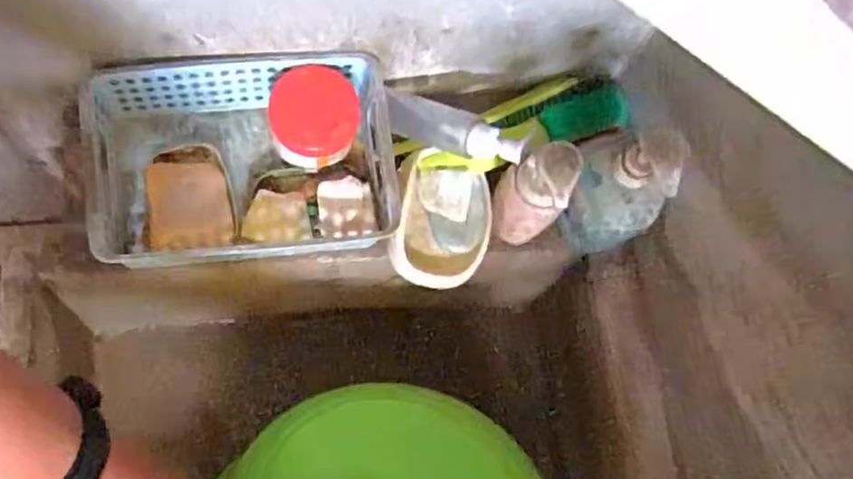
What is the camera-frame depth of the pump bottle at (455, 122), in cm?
62.1
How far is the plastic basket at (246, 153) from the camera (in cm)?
62.0
